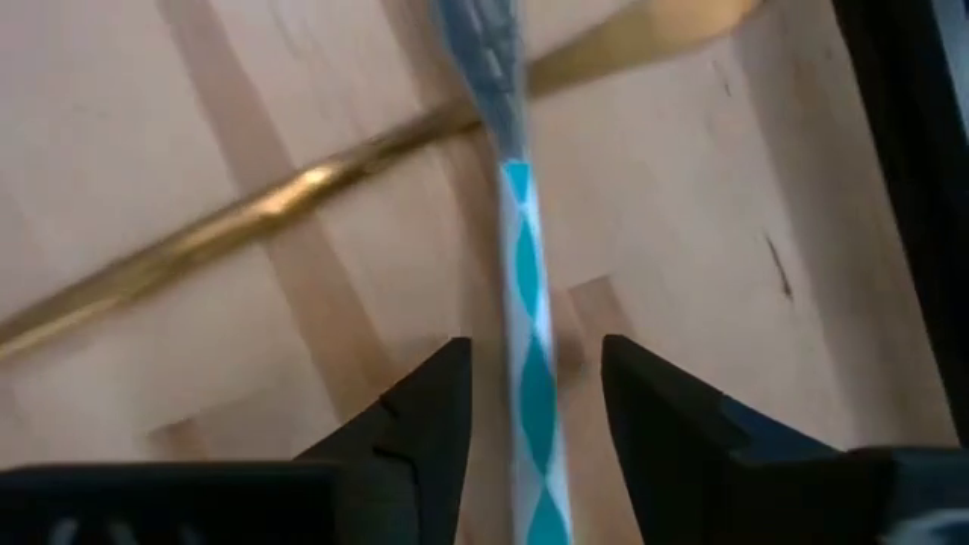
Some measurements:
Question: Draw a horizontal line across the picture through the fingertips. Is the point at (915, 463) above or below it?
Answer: Below.

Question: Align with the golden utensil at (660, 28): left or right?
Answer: Right.

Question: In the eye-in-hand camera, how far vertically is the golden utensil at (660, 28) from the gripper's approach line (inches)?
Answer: 2.7 inches up.

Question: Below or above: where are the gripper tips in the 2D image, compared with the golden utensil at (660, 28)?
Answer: Below.

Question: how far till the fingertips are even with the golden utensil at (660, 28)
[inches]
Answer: 1.0 inches.

